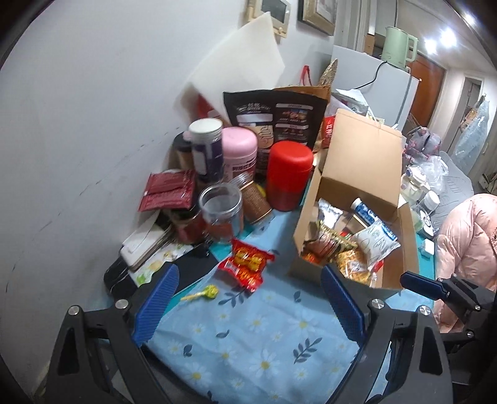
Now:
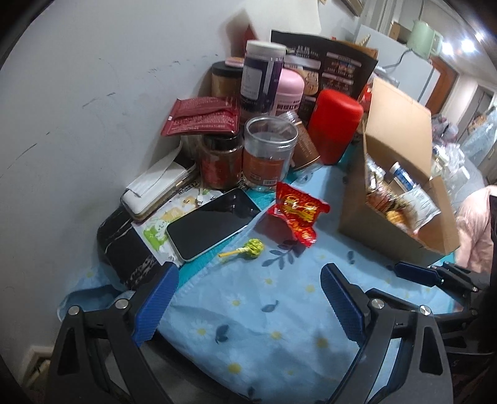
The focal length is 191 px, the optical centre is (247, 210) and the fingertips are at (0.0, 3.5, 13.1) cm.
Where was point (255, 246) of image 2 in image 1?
[210, 291]
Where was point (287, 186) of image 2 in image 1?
[238, 241]
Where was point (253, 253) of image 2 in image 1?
[209, 296]
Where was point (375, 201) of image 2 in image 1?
[319, 248]
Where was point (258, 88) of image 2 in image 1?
[204, 166]
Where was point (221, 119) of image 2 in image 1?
[179, 196]
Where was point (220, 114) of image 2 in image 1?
[178, 191]
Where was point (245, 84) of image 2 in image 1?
[195, 163]
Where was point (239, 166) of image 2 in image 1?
[203, 226]
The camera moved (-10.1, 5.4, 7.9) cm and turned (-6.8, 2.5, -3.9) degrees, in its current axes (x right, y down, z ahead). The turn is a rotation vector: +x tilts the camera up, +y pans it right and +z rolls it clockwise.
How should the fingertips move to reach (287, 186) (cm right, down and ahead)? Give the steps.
In image 1: (238, 241)
Lens distortion: small
Without the rotation = (238, 241) rotated by (6.8, -2.5, 3.9) degrees = (228, 217)
Disparity in x = 228 - 287 = -59 px
Pixels from centre = 228 - 247 = -19 px
Depth = (focal length × move right - pixels from centre × move ahead) / disparity = (191 × (-10.1) - (-19) × 7.9) / (-59) = (-1929.1 - (-150.1)) / (-59) = -1779 / (-59) = 30.2 cm
Right of the camera = (x - centre x) × depth / focal length = (287 - 247) × 30.2 / 191 = 6.3 cm
Down from the camera = (y - centre y) × depth / focal length = (186 - 210) × 30.2 / 191 = -3.8 cm
Offset = (right, down, depth) - fingertips = (6.3, -3.8, 30.2) - (0.0, 3.5, 13.1) = (6.3, -7.3, 17.1) cm
Between the fingers? no
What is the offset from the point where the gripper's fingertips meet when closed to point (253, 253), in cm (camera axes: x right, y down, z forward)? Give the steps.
In image 1: (209, 296)
Lens distortion: too large to triangulate
Depth by eye ≈ 25.0 cm
Right of the camera = (x - centre x) × depth / focal length = (253 - 247) × 25.0 / 191 = 0.8 cm
Down from the camera = (y - centre y) × depth / focal length = (253 - 210) × 25.0 / 191 = 5.6 cm
Offset = (right, down, depth) - fingertips = (0.8, 5.6, 25.0) - (0.0, 3.5, 13.1) = (0.8, 2.1, 11.9) cm
Between the fingers? no
